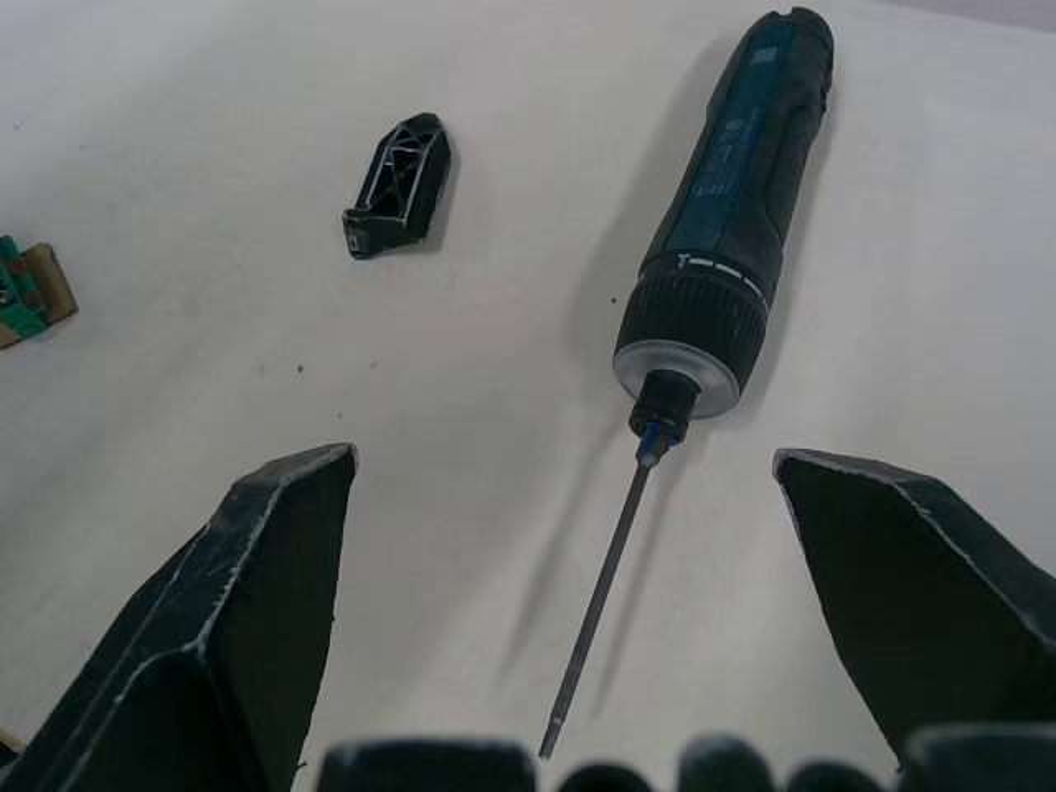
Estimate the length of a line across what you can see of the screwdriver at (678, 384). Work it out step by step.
Real size ≈ 3.3 cm
Edges: (613, 363), (735, 404)
Size in the image = sqrt((735 - 613)^2 + (404 - 363)^2) = 129 px
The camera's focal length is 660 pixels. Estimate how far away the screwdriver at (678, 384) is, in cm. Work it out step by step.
Distance from the camera = focal length * real size / size in the image = 660 * 3.3 / 129 = 16.9 cm
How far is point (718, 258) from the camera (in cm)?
17.4
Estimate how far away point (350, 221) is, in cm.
21.7
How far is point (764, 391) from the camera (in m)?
0.194
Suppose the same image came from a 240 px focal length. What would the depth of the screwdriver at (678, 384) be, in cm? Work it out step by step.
Distance from the camera = focal length * real size / size in the image = 240 * 3.3 / 129 = 6.1 cm
